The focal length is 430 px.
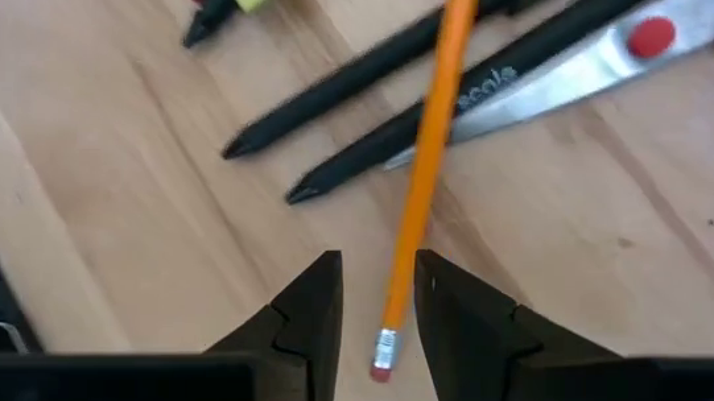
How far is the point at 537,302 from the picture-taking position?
132 mm

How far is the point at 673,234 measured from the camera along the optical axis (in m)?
0.122

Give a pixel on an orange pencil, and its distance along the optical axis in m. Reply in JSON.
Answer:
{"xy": [430, 140], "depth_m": 0.123}

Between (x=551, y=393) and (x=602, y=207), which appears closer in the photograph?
(x=551, y=393)

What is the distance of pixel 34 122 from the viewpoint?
0.172 m

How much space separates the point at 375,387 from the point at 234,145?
0.095 metres

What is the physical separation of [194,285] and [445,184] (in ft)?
0.325

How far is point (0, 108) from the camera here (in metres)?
0.176

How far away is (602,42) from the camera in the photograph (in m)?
0.118

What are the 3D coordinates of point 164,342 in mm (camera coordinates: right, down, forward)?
(-76, 56, 163)

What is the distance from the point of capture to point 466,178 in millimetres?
133

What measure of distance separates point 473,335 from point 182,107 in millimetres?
132

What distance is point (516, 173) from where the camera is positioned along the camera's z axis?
0.427 feet

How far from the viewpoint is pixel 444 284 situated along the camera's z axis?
0.271 ft

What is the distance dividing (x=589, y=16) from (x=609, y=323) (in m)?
0.087

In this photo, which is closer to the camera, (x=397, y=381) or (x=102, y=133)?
(x=397, y=381)

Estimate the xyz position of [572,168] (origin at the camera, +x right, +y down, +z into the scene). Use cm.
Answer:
(6.2, -0.9, 12.7)

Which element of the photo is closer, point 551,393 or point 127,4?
point 551,393
